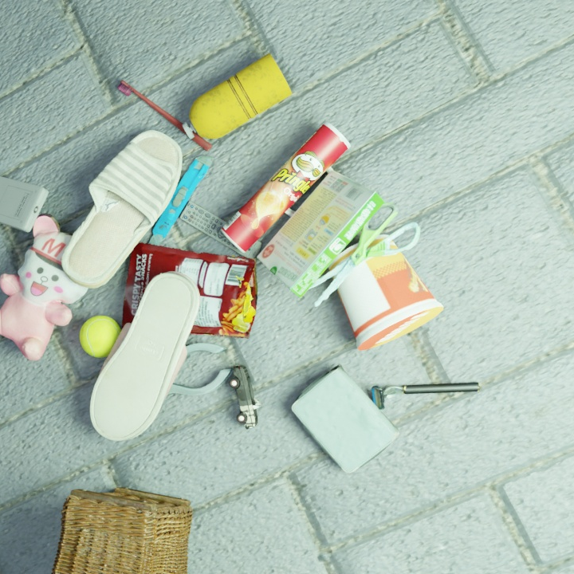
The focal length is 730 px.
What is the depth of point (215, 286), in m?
1.07
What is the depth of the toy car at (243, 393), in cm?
107.2
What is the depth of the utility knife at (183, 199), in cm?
114.0
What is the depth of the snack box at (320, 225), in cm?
100.9
